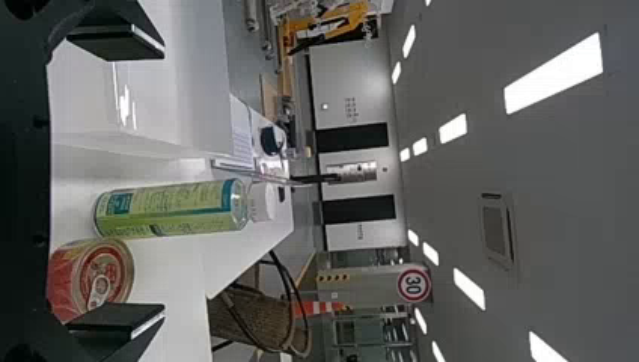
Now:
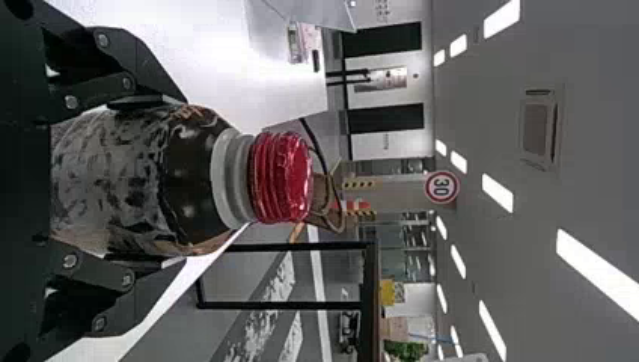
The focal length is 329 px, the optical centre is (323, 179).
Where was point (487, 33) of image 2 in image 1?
[443, 140]
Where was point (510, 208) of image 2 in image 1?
[482, 306]
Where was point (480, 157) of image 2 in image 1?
[450, 251]
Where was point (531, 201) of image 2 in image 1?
[500, 300]
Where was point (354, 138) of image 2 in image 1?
[329, 228]
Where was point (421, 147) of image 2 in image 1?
[394, 236]
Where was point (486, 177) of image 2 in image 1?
[457, 271]
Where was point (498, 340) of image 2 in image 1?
out of view
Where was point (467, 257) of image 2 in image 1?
[449, 356]
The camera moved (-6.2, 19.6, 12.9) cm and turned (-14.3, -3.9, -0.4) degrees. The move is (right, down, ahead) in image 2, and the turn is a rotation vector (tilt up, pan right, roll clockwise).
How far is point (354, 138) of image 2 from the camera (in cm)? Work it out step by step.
In image 1: (329, 228)
Lens distortion: small
With the camera's turn undone = (329, 228) rotated by (14.3, 3.9, 0.4) degrees = (351, 146)
Disparity in y = 146 − 138 = 8 px, too small to triangulate
Depth by eye ≈ 808.8 cm
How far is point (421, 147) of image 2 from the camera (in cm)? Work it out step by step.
In image 1: (394, 236)
Lens distortion: small
With the camera's turn undone = (394, 236) rotated by (14.3, 3.9, 0.4) degrees = (417, 154)
Disparity in y = 154 − 147 = 7 px, too small to triangulate
Depth by eye ≈ 783.8 cm
